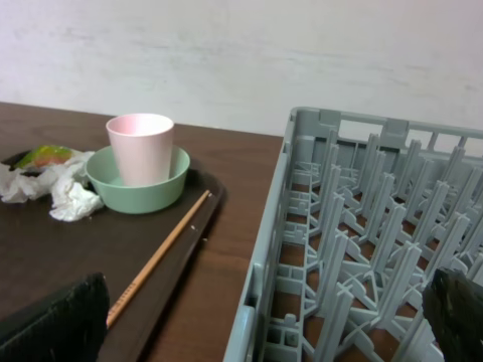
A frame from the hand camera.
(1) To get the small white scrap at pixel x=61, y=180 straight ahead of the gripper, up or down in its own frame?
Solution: down
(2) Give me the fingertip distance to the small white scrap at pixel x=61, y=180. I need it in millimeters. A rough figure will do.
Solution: 352
